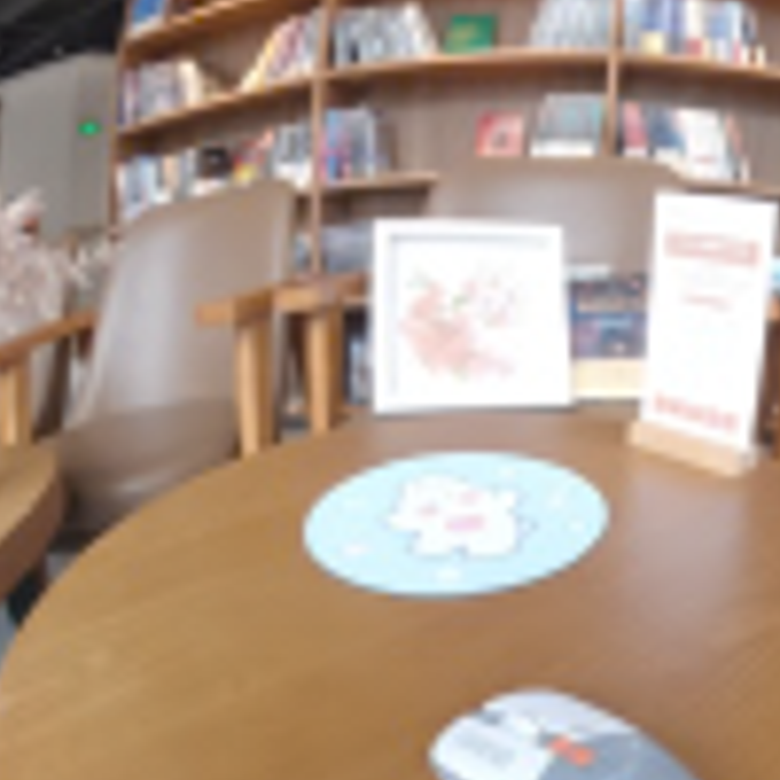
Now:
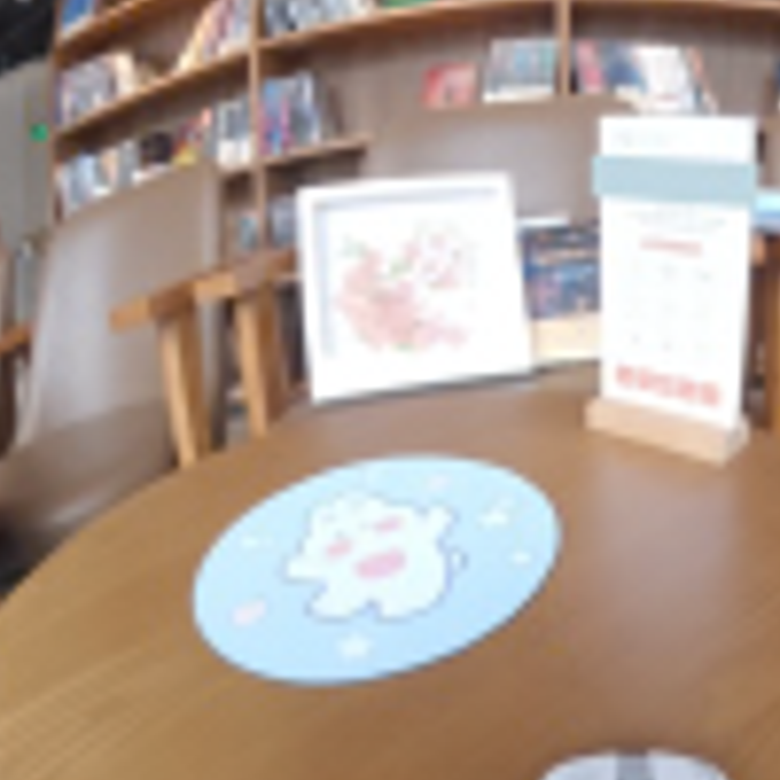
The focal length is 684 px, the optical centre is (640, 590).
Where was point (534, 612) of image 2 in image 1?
[588, 562]
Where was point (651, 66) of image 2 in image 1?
[691, 130]
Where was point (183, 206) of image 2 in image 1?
[258, 218]
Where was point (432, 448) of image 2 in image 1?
[499, 449]
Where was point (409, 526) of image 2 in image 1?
[486, 499]
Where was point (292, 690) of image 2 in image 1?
[397, 599]
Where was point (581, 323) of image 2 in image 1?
[617, 365]
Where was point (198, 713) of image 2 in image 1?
[316, 611]
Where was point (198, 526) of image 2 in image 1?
[299, 488]
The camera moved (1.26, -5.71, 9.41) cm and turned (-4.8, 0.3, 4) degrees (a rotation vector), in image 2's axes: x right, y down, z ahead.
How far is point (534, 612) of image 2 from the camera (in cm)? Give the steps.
Match in image 1: (588, 562)
Lens distortion: small
Corrected for the turn = (588, 562) rotated by (4.8, -0.3, -4) degrees = (580, 508)
Parallax in y = 508 − 612 = -104 px
Pixels from centre = 508 − 590 = -82 px
Depth = (focal length × move down − pixels from centre × move ahead) ÷ parallax = (684 × (-5.71) − (-82) × 9.41) ÷ (-104) = (-3905.64 − (-771.62)) ÷ (-104) = -3134.02 ÷ (-104) = 30.1 cm
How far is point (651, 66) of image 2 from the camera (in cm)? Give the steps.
Match in image 1: (691, 130)
Lens distortion: too large to triangulate
Estimated depth ≈ 140.3 cm
